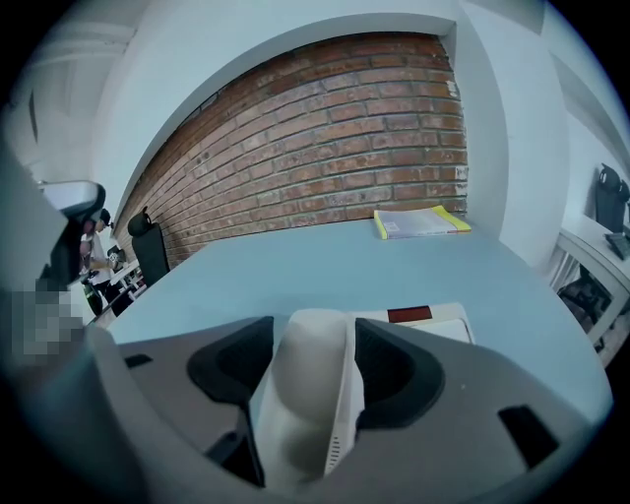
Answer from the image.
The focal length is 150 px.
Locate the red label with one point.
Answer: (408, 315)
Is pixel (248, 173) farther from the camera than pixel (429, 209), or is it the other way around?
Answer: pixel (248, 173)
